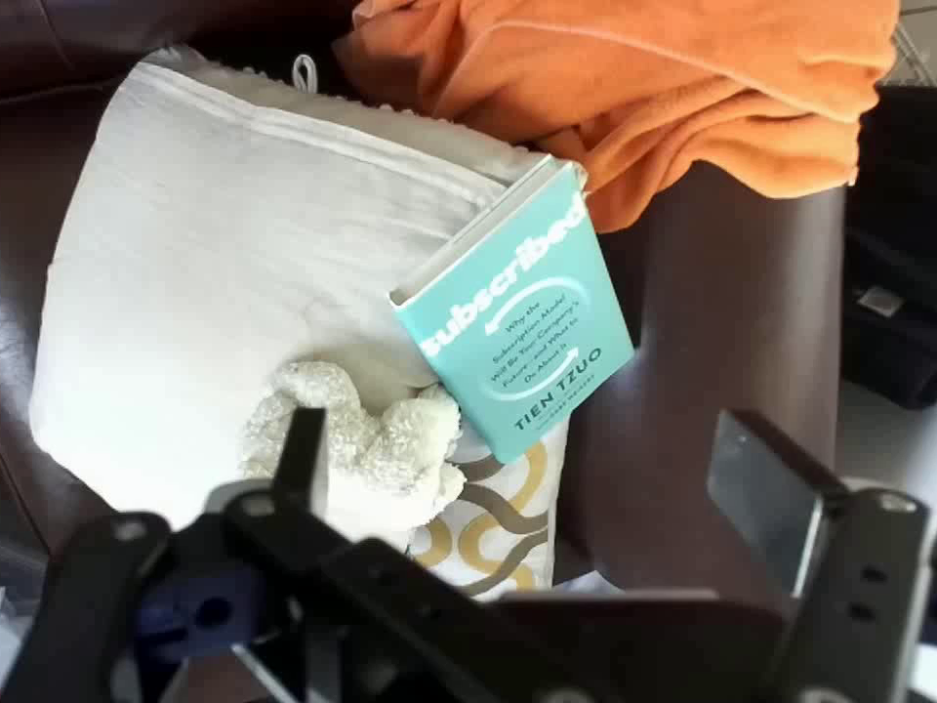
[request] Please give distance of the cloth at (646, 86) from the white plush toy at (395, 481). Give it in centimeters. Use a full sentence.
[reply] The vector from the cloth at (646, 86) to the white plush toy at (395, 481) has a length of 35.5 cm.
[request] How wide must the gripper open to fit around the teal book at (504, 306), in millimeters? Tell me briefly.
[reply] The width of the teal book at (504, 306) is 159 mm.
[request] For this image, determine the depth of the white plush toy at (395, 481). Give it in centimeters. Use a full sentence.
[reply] From the lens, the white plush toy at (395, 481) is about 49.4 cm away.
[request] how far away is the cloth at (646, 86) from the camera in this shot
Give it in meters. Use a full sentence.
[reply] The cloth at (646, 86) appears at a camera distance of 0.548 m.
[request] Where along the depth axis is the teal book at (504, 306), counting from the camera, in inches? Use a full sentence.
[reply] The distance from the camera to the teal book at (504, 306) is 21.0 in.
